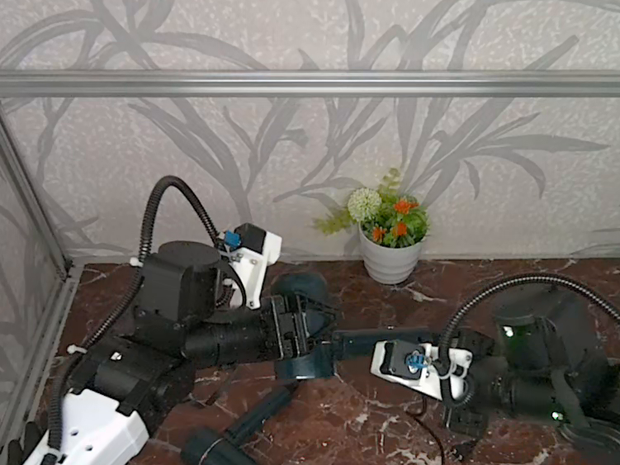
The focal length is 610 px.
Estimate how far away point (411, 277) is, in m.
1.196
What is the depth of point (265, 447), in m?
0.971
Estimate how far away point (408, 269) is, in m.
1.169
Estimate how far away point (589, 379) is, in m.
0.485
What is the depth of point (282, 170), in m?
1.118
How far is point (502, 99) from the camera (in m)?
1.011
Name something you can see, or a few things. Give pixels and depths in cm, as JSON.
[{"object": "white pot artificial flowers", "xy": [393, 227], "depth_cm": 107.0}, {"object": "horizontal aluminium frame bar", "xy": [277, 84], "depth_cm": 98.3}]
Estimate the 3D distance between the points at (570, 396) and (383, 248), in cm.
65.4
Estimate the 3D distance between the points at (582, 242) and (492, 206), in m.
0.225
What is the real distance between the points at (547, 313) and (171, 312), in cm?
31.4
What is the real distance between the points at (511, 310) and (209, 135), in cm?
73.0
